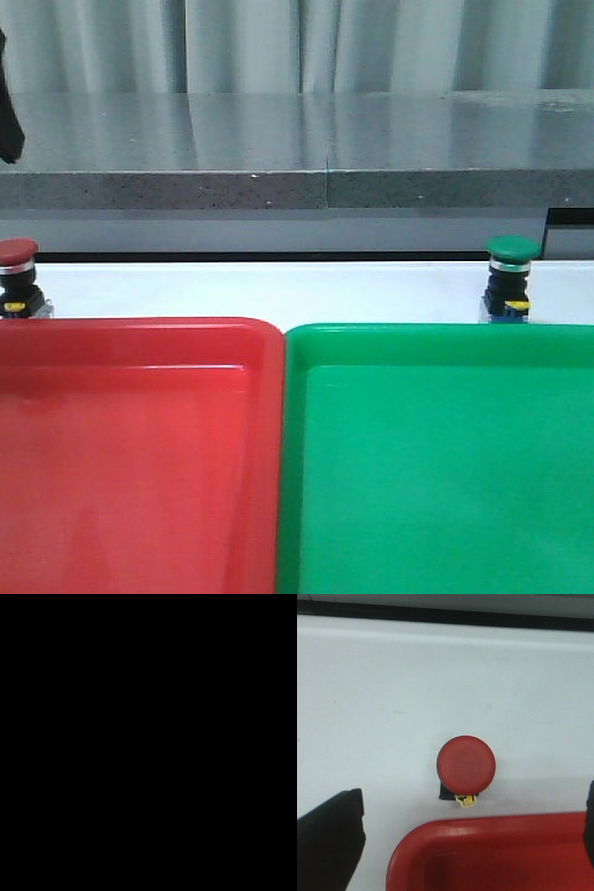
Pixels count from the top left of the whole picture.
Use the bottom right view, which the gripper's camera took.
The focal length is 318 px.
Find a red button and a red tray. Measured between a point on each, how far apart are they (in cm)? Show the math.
Red button: at (465, 764), depth ≈ 20.9 cm
Red tray: at (513, 823), depth ≈ 24.5 cm
Difference in the image plane ≈ 6.0 cm
Depth difference = 24.5 - 20.9 = 3.6 cm
Distance = √(difference in the image plane² + depth difference²) = √(6.0² + 3.6²) = 7.0 cm
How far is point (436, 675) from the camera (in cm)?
30.5
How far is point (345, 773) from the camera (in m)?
0.266
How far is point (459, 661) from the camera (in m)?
0.313
